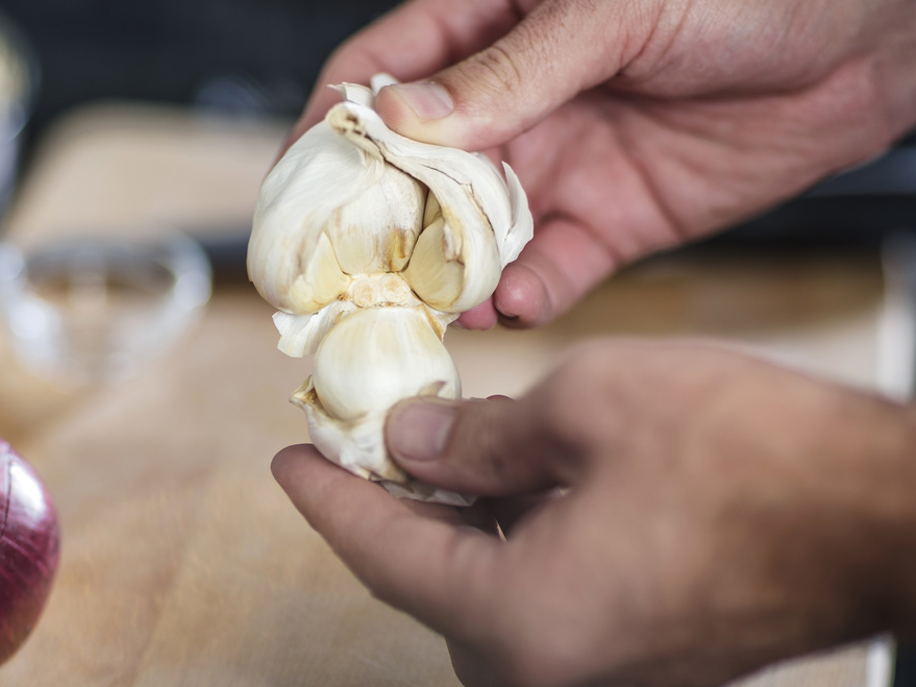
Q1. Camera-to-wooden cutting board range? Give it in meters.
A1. 0.438 m

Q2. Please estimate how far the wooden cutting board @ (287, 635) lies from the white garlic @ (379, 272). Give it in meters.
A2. 0.108 m

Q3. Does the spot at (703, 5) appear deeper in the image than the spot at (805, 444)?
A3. yes

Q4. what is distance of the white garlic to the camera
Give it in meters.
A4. 0.388 m

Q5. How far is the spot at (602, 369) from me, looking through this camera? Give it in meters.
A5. 0.340 m

